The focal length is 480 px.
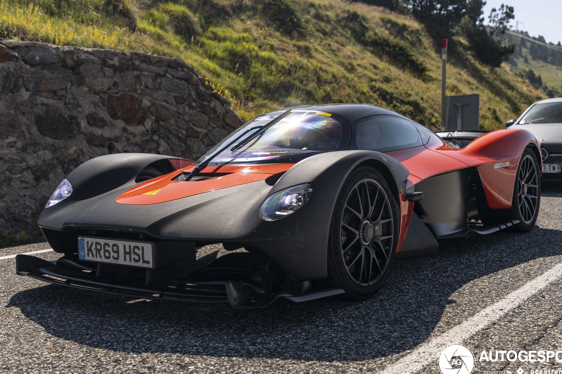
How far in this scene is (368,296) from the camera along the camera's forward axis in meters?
2.71

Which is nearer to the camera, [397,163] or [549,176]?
[397,163]

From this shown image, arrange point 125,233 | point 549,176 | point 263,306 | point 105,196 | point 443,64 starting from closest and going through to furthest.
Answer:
1. point 263,306
2. point 125,233
3. point 105,196
4. point 549,176
5. point 443,64

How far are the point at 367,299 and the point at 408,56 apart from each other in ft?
71.2

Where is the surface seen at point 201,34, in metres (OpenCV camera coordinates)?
(-1.84, -3.52, 10.99)

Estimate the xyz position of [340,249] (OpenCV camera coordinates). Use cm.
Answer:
(31, 33, 249)

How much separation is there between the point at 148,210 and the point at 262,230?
72 centimetres

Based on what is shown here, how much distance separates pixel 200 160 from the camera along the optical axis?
3587 millimetres

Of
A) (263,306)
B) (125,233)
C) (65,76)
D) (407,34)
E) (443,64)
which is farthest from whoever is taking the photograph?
(407,34)

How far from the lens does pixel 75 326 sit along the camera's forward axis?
2434mm

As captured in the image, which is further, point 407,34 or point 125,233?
point 407,34

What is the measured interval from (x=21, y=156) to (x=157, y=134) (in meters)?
1.90

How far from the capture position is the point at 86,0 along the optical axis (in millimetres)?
8301

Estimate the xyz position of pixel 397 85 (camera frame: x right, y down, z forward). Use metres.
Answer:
(4.32, -3.79, 17.66)

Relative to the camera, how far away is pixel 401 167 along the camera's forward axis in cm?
309

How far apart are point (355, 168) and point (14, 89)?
450cm

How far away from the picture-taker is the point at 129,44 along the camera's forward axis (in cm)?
727

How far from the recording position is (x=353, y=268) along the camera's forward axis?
2.67m

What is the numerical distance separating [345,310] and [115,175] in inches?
77.4

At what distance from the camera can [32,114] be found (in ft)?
18.2

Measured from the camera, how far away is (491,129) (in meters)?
19.9

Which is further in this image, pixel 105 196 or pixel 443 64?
pixel 443 64

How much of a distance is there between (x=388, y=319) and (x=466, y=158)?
205cm
